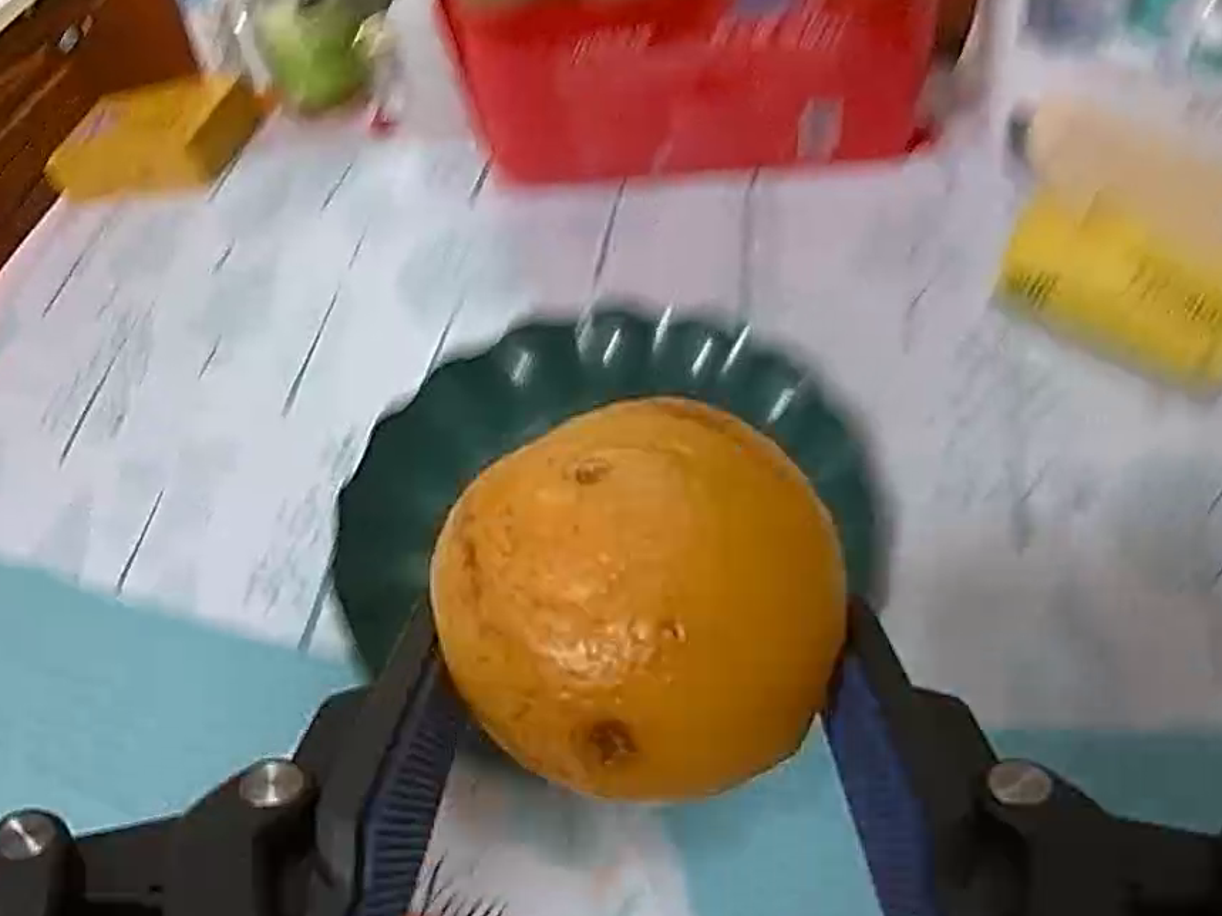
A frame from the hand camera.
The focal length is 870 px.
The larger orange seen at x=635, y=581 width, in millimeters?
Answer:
approximately 51 millimeters
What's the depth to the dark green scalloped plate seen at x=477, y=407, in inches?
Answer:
approximately 17 inches
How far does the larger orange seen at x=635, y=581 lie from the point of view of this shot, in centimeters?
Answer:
approximately 10 centimeters
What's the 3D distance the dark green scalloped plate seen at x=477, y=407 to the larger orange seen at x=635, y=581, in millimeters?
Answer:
approximately 339 millimeters
